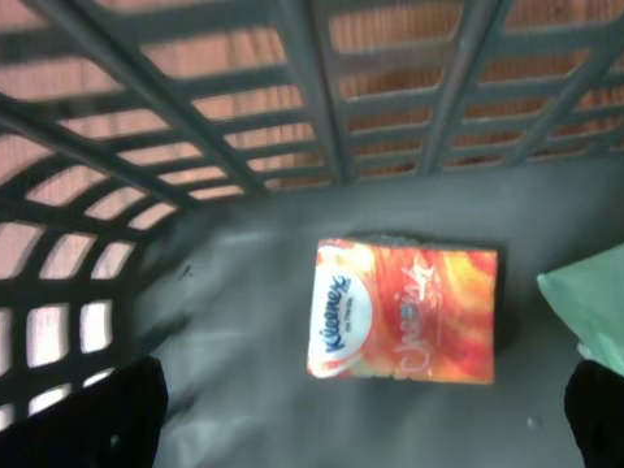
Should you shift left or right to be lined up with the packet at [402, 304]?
To bring the tool in line with the packet at [402, 304], nudge it right.
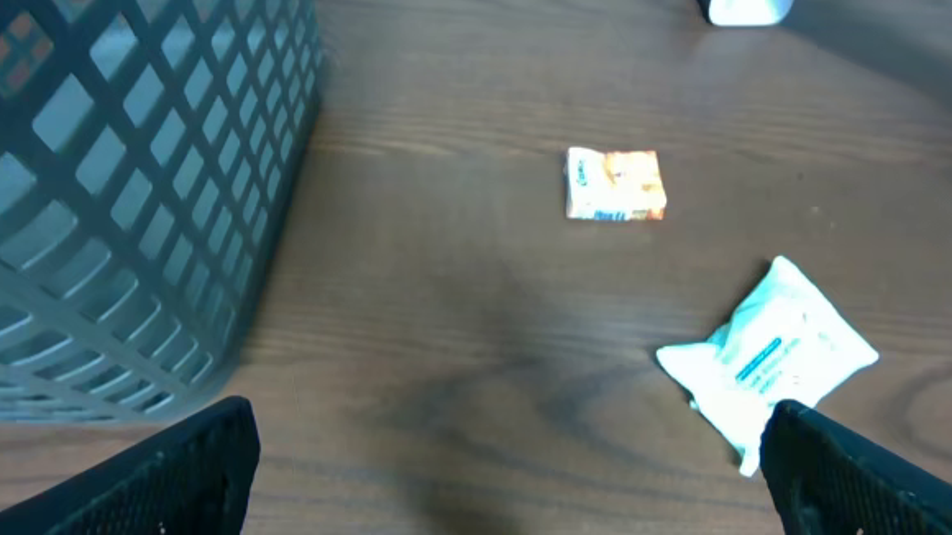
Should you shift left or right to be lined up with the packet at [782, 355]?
To bring the tool in line with the packet at [782, 355], nudge it right.
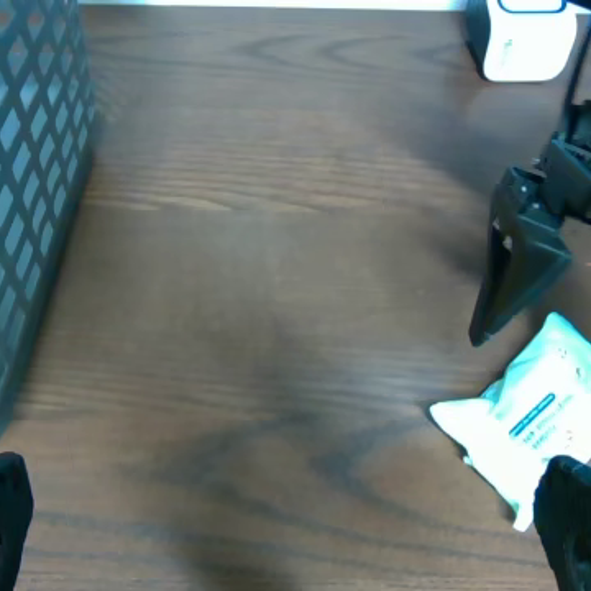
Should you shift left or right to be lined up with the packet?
To bring the tool in line with the packet, nudge it right.
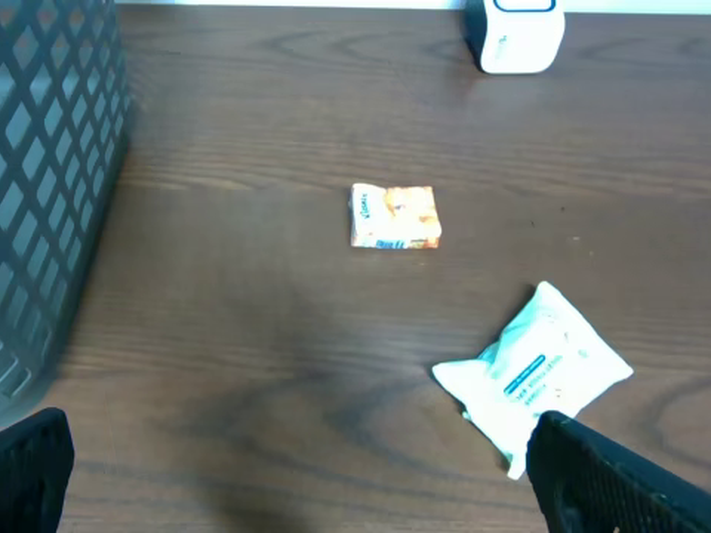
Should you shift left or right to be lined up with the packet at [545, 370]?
To bring the tool in line with the packet at [545, 370], nudge it right.
